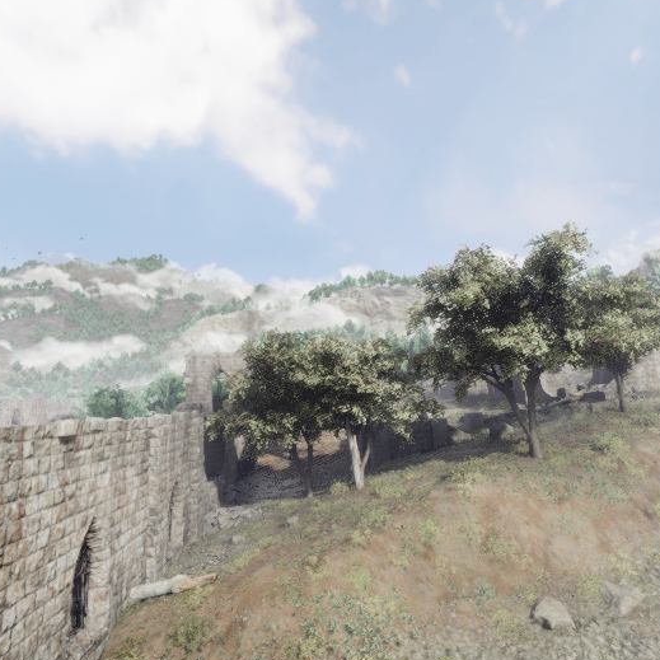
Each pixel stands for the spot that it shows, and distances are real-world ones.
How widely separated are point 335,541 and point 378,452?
15.1m

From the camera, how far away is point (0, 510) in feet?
28.7

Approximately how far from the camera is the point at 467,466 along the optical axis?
20321 millimetres

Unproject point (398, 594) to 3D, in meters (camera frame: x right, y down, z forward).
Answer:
(2.30, 8.72, 13.19)

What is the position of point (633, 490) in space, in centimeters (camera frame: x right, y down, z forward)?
(1391, 738, 1772)

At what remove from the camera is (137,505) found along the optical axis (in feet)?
49.2

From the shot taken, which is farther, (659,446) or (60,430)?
(659,446)

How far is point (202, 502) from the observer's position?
2232 centimetres

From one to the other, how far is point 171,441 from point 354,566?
9.76m

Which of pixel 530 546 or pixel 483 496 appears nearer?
pixel 530 546

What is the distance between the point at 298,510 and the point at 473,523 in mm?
9627

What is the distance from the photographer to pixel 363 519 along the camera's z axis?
1641 centimetres

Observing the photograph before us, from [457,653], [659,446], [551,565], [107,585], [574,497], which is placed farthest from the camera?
[659,446]

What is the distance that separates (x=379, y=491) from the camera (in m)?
21.0

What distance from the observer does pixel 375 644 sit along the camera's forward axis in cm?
1157

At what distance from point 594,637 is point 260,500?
20000 mm

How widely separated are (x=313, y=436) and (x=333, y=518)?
233 inches

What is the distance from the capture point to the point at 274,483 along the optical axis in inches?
1223

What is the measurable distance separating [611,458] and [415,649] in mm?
14101

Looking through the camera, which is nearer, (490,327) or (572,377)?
(490,327)

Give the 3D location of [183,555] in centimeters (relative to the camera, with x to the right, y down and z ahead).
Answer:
(-645, 1011, 1855)

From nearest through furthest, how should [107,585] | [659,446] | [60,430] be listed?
[60,430], [107,585], [659,446]

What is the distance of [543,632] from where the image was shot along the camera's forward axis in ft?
40.4
